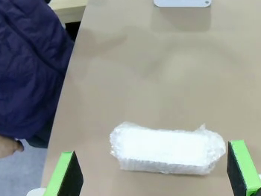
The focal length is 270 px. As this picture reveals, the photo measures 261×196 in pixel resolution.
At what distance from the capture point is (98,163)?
489 millimetres

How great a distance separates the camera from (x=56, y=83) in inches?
27.07

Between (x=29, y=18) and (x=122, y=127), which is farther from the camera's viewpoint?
(x=29, y=18)

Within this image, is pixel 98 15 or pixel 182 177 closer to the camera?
pixel 182 177

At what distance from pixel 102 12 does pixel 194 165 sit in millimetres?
447

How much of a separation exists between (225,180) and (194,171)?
0.07 m

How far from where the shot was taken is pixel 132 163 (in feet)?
1.38

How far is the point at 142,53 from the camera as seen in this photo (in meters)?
0.58

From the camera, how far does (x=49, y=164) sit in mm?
507

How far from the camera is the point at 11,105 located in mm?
588

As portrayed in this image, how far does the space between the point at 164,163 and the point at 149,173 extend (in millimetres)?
81

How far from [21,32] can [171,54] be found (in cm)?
33.7

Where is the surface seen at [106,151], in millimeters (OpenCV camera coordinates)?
(-46, 100, 497)

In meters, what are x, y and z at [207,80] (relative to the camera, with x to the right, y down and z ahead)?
(0.150, -0.034, 0.516)

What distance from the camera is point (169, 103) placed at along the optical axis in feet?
1.68

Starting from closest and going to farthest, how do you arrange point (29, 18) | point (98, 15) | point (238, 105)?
point (238, 105) < point (29, 18) < point (98, 15)

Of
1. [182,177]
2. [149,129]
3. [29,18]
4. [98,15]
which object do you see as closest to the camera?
[149,129]

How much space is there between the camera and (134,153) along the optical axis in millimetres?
405

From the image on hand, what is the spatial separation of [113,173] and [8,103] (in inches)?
11.63

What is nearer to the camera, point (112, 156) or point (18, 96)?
point (112, 156)

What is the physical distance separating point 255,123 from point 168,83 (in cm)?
18.7

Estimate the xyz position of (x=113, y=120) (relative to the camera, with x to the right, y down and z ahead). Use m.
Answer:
(-0.033, 0.043, 0.522)

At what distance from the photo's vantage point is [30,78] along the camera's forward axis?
0.60m
